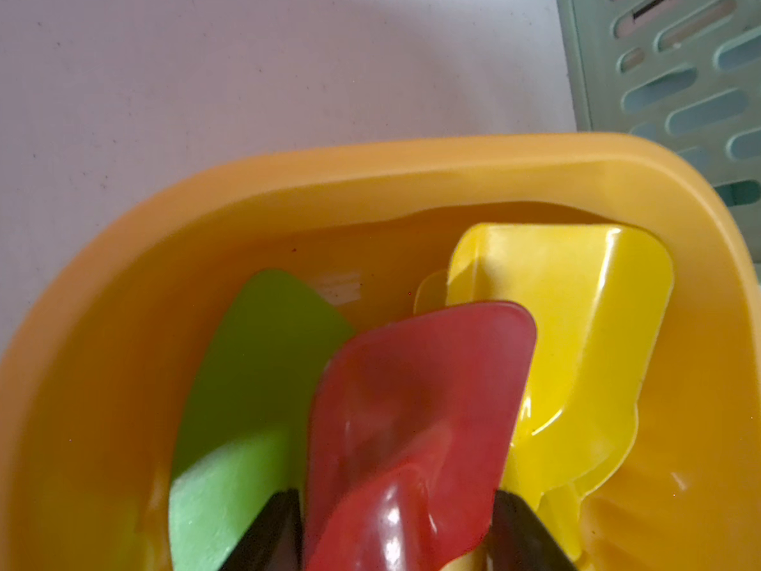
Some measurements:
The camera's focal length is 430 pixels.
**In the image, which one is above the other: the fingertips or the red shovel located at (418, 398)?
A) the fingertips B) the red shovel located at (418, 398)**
B

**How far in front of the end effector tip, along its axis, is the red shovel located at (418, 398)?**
0.9 cm

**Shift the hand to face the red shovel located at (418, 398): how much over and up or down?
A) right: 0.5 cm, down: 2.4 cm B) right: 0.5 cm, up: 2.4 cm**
B

